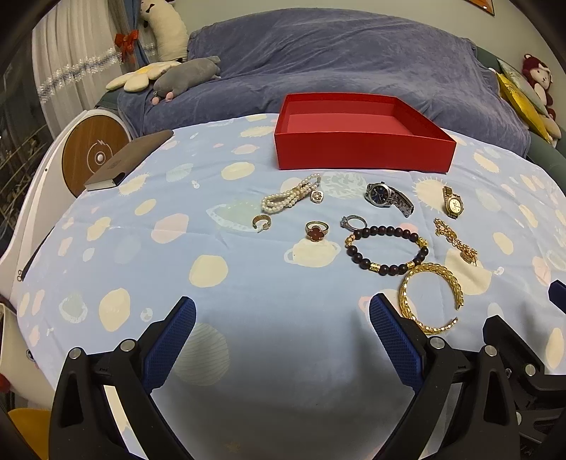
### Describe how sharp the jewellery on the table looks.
Mostly sharp and in focus

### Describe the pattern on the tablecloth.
It has rounded cream and pale spots scattered over a light blue background.

### Is it the brown notebook at pixel (124, 162) or the empty red box at pixel (364, 152) that's farther from the camera?
It's the brown notebook.

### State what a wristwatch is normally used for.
It is worn on the wrist to tell the time.

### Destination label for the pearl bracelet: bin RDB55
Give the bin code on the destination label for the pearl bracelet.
RDB55

